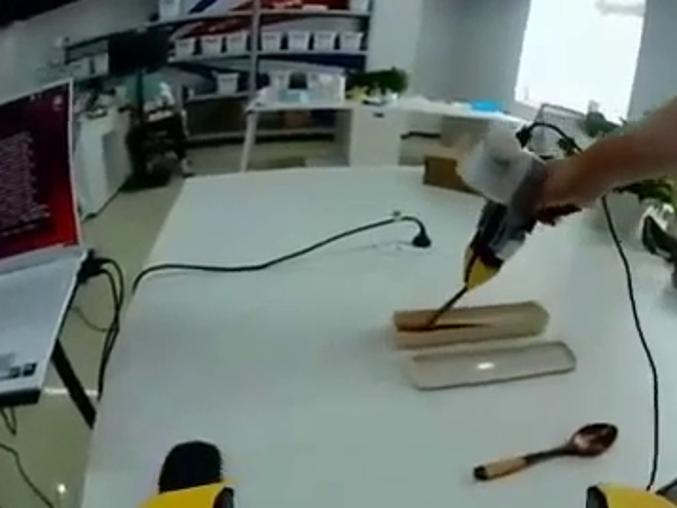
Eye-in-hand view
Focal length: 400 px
### Please determine how far apart the surface at column 281, row 91 and the surface at column 662, row 258 are. I need it in metres. A rough figure will do. Format: JSON
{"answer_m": 3.36}

### How far into the scene is the surface at column 385, row 474, counting from the camera? I need it in metres. A rough figure will do. Format: JSON
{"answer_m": 0.34}

### Distance of the surface at column 528, row 36 from the lens? I need it in metres. A rough figure will do. Format: JSON
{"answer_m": 3.93}

### Please compute the straight-line distance between the surface at column 164, row 107 and the surface at column 657, row 256. I need it in metres. A rough figure will do. Format: JSON
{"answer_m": 4.66}

### The surface at column 401, row 218 and the surface at column 164, row 107: which is further from the camera? Format: JSON
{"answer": "surface at column 164, row 107"}

### is the surface at column 657, row 256 behind the surface at column 281, row 91 depth-wise
Format: JSON
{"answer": false}

